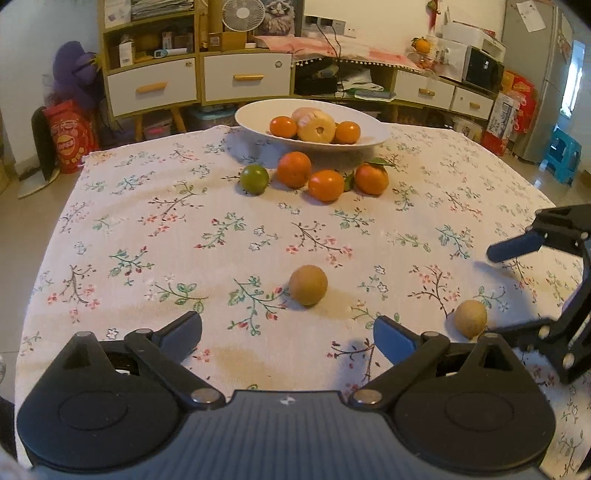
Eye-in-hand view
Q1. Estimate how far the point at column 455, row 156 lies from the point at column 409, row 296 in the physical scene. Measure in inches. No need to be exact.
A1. 14 in

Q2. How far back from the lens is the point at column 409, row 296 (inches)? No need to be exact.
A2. 8 in

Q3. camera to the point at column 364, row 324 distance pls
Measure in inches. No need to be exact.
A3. 7 in

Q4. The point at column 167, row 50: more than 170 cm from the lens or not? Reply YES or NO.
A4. NO

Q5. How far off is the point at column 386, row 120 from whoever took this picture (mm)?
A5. 1398 mm

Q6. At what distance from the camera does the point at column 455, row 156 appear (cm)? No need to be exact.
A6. 41 cm

